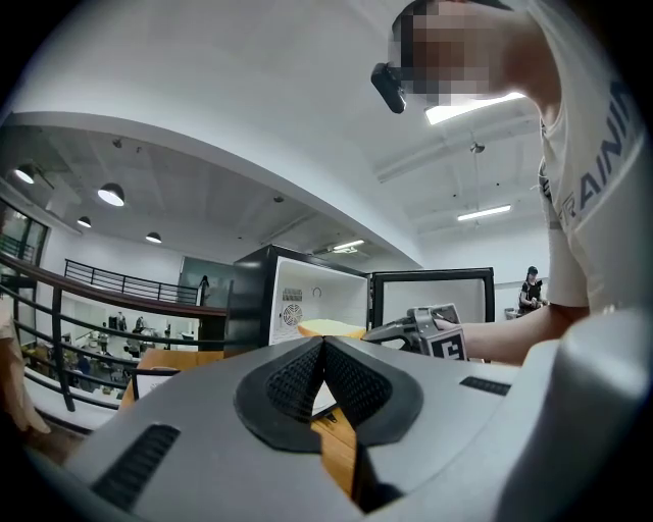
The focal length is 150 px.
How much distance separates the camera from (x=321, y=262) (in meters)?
0.41

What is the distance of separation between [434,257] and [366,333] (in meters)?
5.00

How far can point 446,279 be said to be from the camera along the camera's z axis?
1.370 feet

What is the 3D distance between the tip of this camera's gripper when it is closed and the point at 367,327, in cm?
48.3

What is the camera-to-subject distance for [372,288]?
54.6 centimetres

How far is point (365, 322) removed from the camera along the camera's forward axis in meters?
0.53

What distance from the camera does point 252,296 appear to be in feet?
1.07

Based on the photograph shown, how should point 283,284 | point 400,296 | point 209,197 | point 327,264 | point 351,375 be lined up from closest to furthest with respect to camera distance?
point 351,375 → point 327,264 → point 400,296 → point 283,284 → point 209,197

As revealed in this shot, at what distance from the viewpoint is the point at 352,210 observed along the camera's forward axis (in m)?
2.02

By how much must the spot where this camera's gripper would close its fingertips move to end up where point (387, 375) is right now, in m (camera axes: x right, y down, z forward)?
(0.020, -0.003, -0.054)

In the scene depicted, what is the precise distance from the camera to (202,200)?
9.407ft

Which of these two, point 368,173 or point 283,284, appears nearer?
point 283,284

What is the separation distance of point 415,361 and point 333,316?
0.60 m

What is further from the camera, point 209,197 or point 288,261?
point 209,197

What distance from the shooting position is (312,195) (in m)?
1.55

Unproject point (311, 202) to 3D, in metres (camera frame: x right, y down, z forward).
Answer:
(-0.134, -0.663, 1.666)

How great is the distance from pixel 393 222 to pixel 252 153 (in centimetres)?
279.8

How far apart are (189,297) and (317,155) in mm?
5836

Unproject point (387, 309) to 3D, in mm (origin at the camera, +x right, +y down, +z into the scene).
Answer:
(220, 168, 499)

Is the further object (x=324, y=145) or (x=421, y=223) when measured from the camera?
(x=421, y=223)

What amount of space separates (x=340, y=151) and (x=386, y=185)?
1336 mm

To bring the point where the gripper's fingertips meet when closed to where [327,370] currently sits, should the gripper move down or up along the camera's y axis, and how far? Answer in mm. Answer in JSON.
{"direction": "down", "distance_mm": 26}

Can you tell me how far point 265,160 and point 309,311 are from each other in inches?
52.74

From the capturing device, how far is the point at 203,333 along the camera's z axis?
115.02 inches

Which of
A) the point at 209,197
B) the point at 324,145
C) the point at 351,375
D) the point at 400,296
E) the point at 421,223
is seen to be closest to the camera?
the point at 351,375

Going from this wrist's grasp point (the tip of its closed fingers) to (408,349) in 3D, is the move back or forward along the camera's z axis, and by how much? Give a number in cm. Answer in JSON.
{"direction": "forward", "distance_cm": 12.4}

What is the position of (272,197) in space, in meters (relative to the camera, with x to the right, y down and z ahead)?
(-1.056, -1.337, 2.995)
